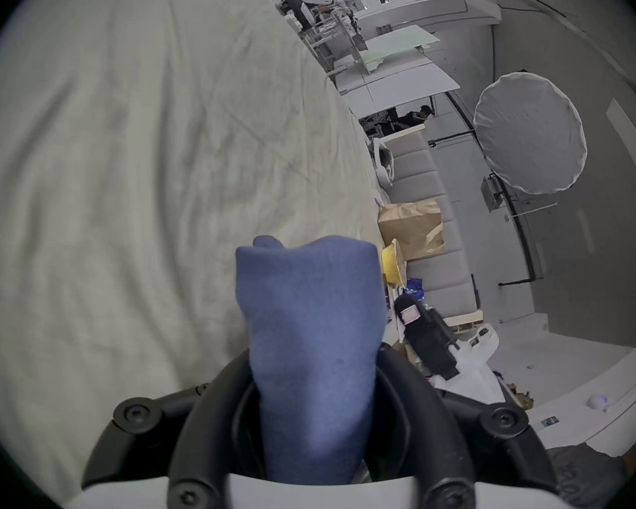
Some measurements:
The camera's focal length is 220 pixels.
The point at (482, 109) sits 930 millimetres from the camera.
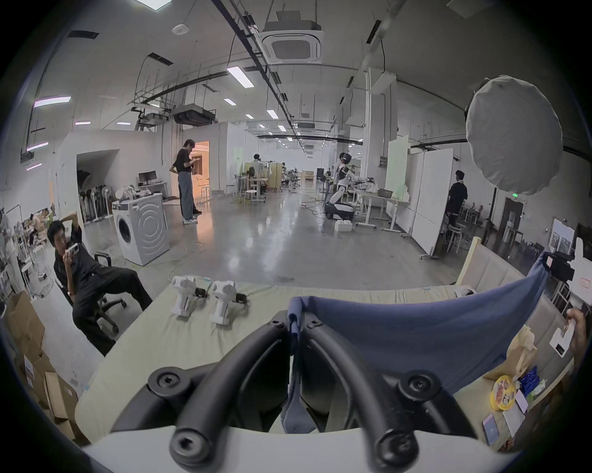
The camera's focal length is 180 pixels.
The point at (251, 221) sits 3684 millimetres from the camera.
